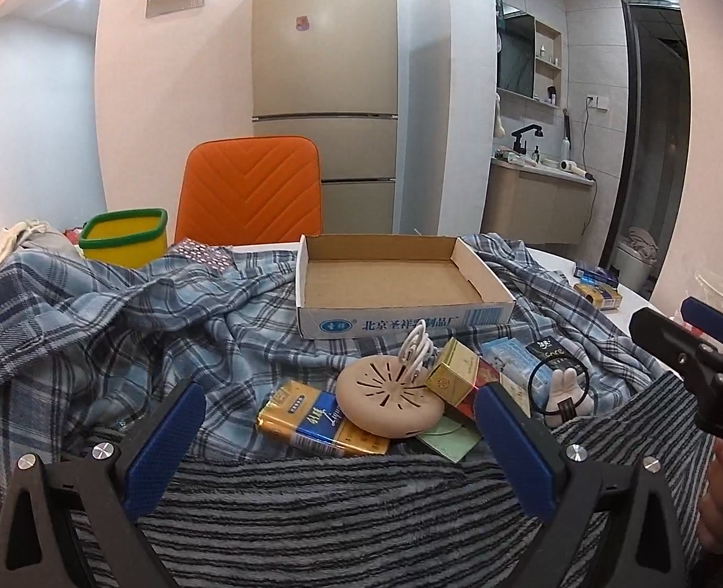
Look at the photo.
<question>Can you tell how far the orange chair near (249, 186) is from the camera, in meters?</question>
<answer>0.681 meters</answer>
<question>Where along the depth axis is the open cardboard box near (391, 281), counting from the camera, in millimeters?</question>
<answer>434 millimeters</answer>
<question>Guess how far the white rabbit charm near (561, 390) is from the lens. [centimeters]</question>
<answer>22.8 centimeters</answer>
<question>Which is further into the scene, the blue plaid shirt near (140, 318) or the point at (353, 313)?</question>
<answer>the point at (353, 313)</answer>
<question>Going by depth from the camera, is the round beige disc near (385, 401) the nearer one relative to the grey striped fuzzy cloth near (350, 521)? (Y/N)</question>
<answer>N</answer>
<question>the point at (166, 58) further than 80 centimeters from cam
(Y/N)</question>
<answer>Y</answer>
